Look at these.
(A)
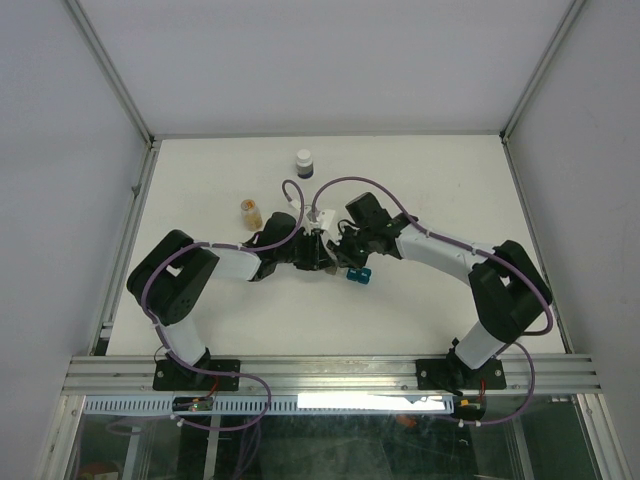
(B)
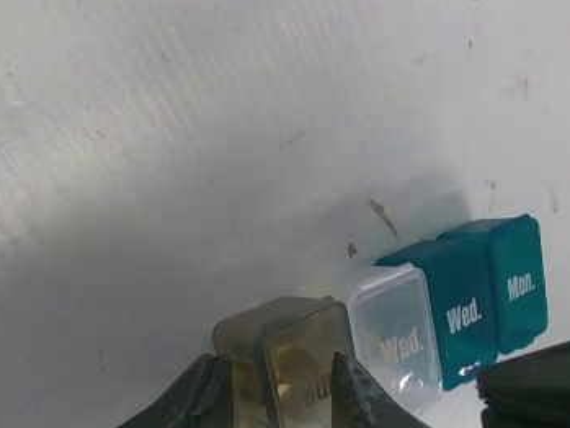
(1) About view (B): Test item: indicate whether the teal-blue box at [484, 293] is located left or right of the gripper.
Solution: right
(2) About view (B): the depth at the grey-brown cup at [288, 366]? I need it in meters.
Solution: about 0.141 m
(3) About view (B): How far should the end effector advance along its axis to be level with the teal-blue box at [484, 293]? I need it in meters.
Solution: about 0.037 m
